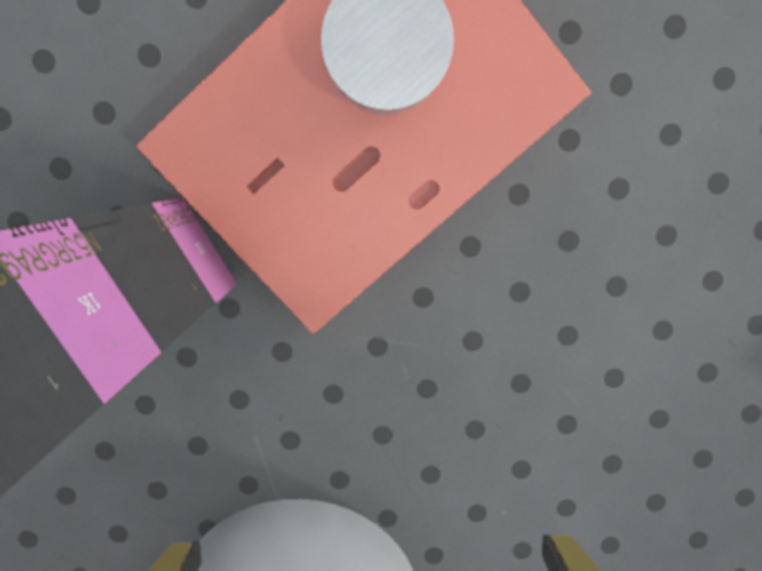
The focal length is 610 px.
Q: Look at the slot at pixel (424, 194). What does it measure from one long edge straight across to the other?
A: 0.7 cm
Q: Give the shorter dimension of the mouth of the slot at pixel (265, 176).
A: 0.4 cm
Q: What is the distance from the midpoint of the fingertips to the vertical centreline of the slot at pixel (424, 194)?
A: 8.1 cm
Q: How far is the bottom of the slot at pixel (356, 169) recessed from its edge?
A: 1.0 cm
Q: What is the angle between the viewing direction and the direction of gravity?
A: 12°
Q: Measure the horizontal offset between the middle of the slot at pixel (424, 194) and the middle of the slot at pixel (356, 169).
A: 2.8 cm
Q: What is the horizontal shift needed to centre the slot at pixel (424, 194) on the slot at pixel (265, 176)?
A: 6.1 cm
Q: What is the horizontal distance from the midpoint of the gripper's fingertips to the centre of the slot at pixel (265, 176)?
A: 9.4 cm
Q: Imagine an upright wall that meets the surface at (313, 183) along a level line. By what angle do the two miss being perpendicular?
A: 0°
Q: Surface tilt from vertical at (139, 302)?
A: 0°
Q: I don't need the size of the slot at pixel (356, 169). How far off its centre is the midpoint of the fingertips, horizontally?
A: 8.8 cm
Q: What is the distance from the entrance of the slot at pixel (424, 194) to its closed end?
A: 0.6 cm
